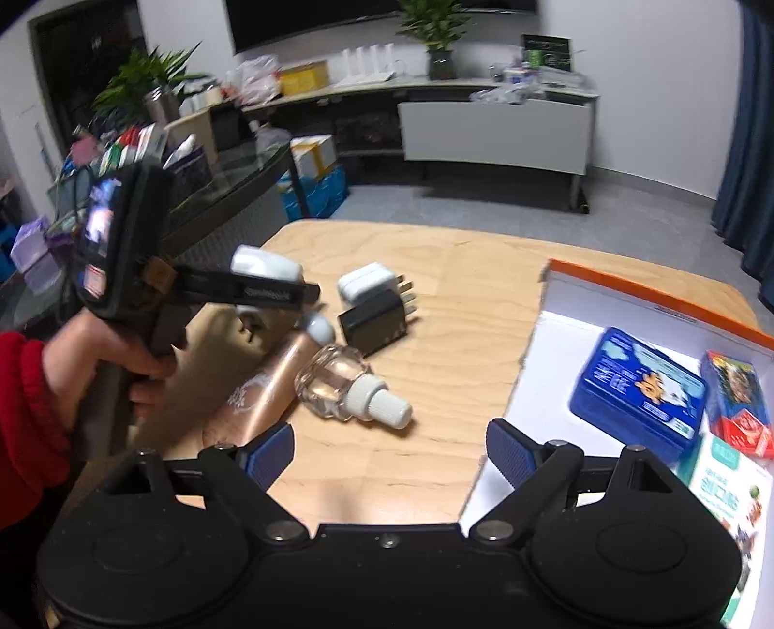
What's the actual width across the black plug adapter seen at (x=375, y=324)?
[A] 12 millimeters
[B] 49 millimeters
[C] 24 millimeters
[D] 6 millimeters
=> [B] 49 millimeters
the depth at the black plug adapter seen at (x=375, y=324)?
[A] 251 millimeters
[B] 370 millimeters
=> [A] 251 millimeters
As seen in the photo, which lies farther from the camera: the blue tin seen at (x=635, y=394) or the orange-rimmed white box seen at (x=584, y=302)?
[A] the blue tin
[B] the orange-rimmed white box
=> [B] the orange-rimmed white box
What is the direct line distance between the blue tin seen at (x=635, y=394) and the black plug adapter seen at (x=375, y=324)?
[A] 176 millimeters
[B] 856 millimeters
[C] 506 millimeters
[D] 299 millimeters
=> [A] 176 millimeters
